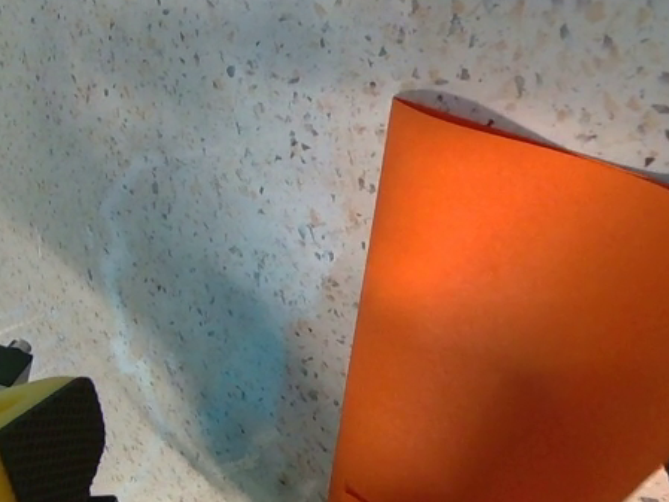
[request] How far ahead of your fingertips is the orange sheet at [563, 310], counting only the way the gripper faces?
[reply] 1.1 centimeters more.
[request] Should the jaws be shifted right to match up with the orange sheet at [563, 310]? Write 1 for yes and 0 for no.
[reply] 1
